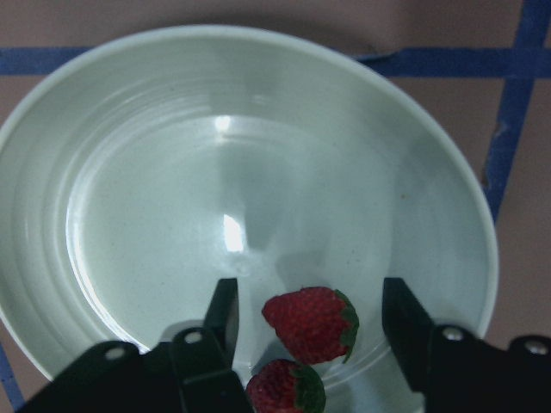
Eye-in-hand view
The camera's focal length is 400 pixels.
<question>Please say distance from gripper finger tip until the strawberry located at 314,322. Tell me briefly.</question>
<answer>The distance separating the strawberry located at 314,322 from the fingertips is 12mm.</answer>
